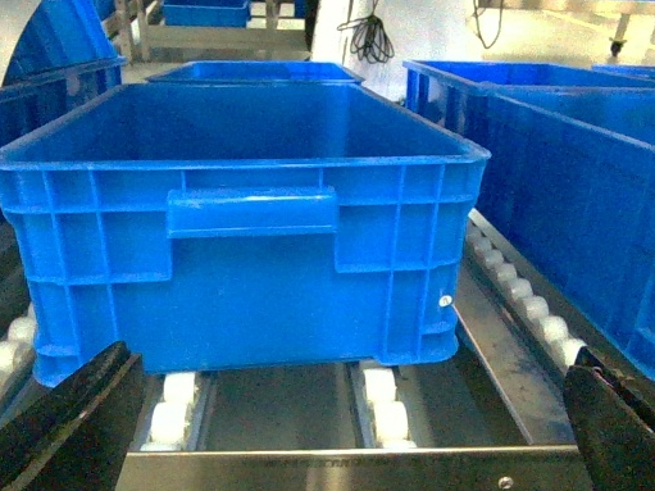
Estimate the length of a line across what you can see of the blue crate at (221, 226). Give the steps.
Real span ≈ 28.7 cm
Endpoints: (18, 239), (468, 211)
Span in the image = √((468 - 18)² + (239 - 211)²) = 451 px
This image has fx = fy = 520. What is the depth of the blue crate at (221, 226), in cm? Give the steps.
Depth = focal length · real span / span in the image = 520 · 28.7 / 451 = 33.1 cm
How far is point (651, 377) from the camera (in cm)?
36.9
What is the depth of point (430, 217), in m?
0.340
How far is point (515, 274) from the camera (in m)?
0.559
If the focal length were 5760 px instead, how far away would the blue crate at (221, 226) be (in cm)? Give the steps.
Depth = focal length · real span / span in the image = 5760 · 28.7 / 451 = 366.5 cm
